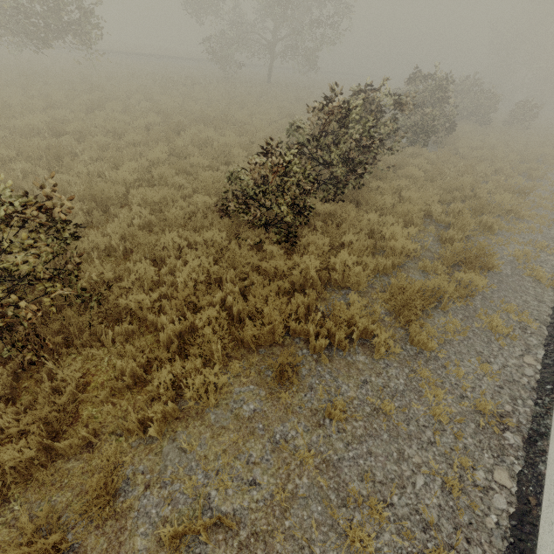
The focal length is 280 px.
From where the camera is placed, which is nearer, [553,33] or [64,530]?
[64,530]

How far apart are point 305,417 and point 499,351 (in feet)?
12.2

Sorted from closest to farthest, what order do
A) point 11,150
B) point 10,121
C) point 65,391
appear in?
point 65,391
point 11,150
point 10,121

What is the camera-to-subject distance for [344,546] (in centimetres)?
266

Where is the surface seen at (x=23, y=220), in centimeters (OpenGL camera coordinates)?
(-328, 73, -361)

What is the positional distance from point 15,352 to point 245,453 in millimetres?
3173

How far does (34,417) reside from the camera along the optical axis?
9.46 ft

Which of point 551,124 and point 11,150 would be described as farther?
point 551,124

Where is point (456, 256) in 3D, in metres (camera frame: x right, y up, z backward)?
(4.13, 0.47, -6.44)

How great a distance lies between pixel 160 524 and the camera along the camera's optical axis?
2.62 metres

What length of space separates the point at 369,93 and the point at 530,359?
8.74 m

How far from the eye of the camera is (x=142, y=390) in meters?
3.74

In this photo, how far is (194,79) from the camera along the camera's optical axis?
2248cm

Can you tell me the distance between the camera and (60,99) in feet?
44.7

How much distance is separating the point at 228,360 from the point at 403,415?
8.25ft

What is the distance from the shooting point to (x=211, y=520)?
2551 millimetres

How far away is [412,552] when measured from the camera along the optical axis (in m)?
2.68

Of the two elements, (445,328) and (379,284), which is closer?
(445,328)

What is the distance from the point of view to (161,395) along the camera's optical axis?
11.7 ft

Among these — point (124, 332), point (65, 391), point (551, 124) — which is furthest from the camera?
point (551, 124)

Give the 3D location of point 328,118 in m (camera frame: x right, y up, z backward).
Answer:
(1.23, 3.74, -6.61)

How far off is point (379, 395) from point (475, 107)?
32.4m
